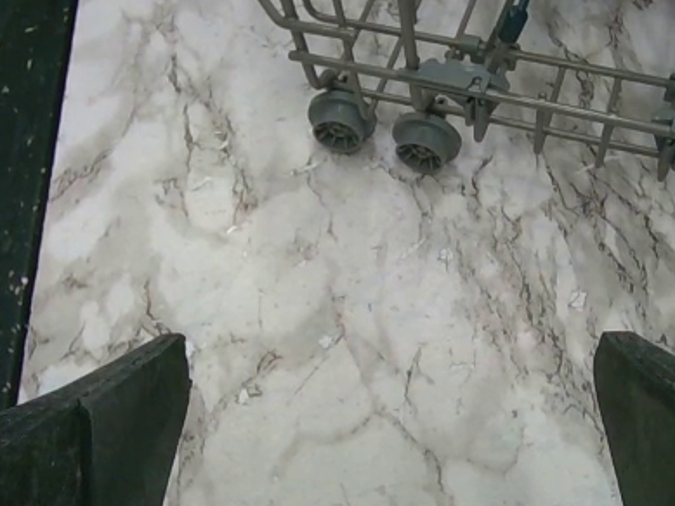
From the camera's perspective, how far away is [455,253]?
0.341 meters

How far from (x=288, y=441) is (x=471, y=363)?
9.1 cm

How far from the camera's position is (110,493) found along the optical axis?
0.374ft

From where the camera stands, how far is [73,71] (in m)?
0.439

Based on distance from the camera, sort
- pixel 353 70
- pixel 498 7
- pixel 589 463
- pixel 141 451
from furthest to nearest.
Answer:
pixel 498 7 → pixel 353 70 → pixel 589 463 → pixel 141 451

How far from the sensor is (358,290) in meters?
0.341

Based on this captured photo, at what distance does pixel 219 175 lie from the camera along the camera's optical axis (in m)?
0.386

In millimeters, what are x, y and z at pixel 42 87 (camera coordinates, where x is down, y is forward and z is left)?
(-100, 438, 177)

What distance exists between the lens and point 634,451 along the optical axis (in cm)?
11.8

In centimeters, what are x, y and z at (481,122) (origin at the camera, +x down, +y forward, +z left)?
(-5.9, 30.4, -6.5)

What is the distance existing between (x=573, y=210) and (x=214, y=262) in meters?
0.187

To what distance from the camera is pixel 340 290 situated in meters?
0.343

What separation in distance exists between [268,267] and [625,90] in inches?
8.61

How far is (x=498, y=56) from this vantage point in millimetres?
284

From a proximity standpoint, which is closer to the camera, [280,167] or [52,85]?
[280,167]

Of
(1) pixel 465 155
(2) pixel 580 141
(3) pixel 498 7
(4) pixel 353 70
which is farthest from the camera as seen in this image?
(3) pixel 498 7

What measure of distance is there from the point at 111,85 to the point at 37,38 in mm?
70

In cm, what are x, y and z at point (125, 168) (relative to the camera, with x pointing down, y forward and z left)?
(-4.7, 39.9, 11.7)

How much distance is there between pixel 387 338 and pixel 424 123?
106 millimetres

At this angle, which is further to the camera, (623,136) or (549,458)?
(623,136)

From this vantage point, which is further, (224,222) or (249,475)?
(224,222)

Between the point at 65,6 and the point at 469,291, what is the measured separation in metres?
0.328

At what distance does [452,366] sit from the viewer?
1.036ft
